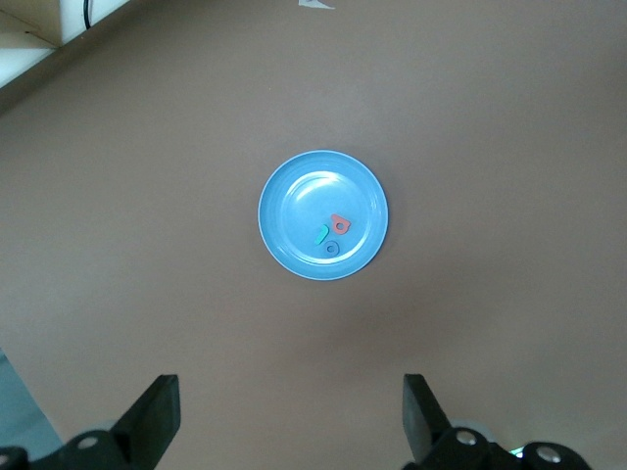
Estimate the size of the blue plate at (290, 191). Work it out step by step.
Actual span: about 20.0 cm
Opposite edges: (274, 259), (372, 172)
Span in the image = sqrt((372 - 274)^2 + (259 - 172)^2) = 131 px
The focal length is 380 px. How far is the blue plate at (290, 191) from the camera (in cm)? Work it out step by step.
Distance = focal length * actual span / span in the image = 380 * 20.0 / 131 = 58.0 cm
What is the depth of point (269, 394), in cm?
65.2
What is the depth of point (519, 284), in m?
0.582
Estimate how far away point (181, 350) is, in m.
0.657
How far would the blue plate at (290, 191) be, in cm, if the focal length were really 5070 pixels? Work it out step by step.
Distance = focal length * actual span / span in the image = 5070 * 20.0 / 131 = 774.0 cm
